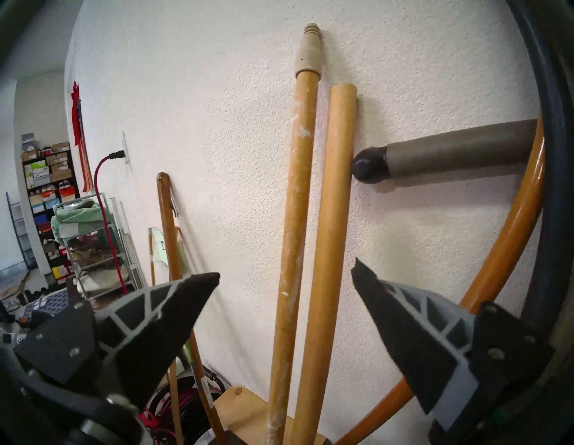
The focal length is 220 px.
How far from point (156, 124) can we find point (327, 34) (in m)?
0.51

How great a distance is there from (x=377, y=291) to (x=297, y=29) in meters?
0.32

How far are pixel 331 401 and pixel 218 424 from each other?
0.37 meters

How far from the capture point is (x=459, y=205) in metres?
0.20

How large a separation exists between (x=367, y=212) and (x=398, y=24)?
208 millimetres

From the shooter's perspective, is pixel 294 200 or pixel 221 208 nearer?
pixel 294 200

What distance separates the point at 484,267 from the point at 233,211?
0.39 m

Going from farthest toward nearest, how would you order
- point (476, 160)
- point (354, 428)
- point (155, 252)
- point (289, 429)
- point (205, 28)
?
point (155, 252), point (289, 429), point (205, 28), point (354, 428), point (476, 160)

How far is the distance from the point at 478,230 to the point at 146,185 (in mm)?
833

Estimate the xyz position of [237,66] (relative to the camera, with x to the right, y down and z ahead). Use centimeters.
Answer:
(-7.4, -24.1, 32.5)

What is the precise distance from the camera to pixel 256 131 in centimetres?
33.8

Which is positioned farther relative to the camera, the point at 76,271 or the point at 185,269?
the point at 76,271

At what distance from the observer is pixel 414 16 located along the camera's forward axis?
16.8 cm

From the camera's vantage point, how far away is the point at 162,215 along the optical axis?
21.65 inches

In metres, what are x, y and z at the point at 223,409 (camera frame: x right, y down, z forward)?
(-0.195, 0.622, 0.610)

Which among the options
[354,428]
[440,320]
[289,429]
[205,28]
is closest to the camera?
[440,320]

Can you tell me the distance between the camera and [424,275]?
239 millimetres

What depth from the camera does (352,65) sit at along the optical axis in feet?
0.74

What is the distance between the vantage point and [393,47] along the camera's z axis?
0.632 ft

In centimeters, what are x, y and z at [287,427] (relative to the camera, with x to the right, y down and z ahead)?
(1.1, 60.7, 53.1)

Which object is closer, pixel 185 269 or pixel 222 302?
pixel 222 302

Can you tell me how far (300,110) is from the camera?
216mm

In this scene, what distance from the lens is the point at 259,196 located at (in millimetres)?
374
